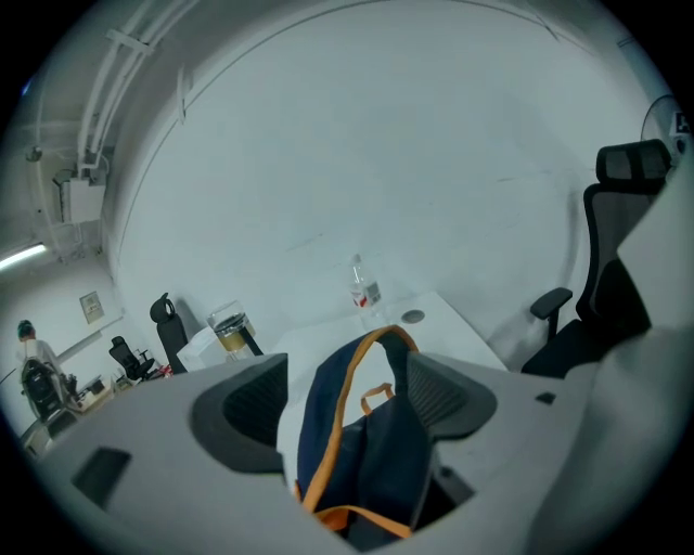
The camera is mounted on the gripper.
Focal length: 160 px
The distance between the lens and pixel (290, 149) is 47 cm.
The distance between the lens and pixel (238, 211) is 57 cm.
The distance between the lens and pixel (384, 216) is 49 cm.
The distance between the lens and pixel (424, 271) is 52 cm.
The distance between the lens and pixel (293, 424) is 23 cm.
